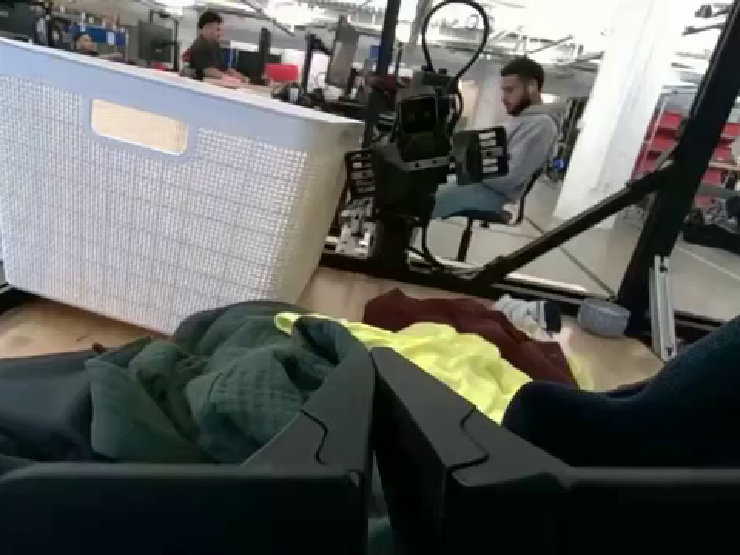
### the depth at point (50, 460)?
From the viewpoint of this photo, point (50, 460) is 230 millimetres away.

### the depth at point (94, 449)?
From the viewpoint of this photo, point (94, 449) is 229 millimetres away.

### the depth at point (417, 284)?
From the viewpoint of this photo, point (417, 284) is 777 millimetres away.

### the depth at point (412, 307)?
From the viewpoint of this photo, point (412, 307) is 522 millimetres away.

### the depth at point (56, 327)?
From the viewpoint of this photo, point (56, 327) is 448 millimetres away.

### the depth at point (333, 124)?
From the viewpoint of this photo, point (333, 124) is 404 millimetres away.

